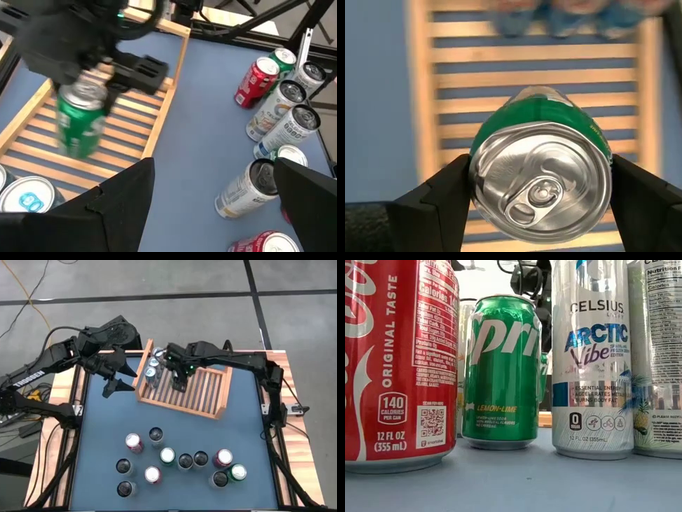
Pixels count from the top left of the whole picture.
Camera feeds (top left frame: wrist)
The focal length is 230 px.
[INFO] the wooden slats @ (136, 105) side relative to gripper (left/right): left
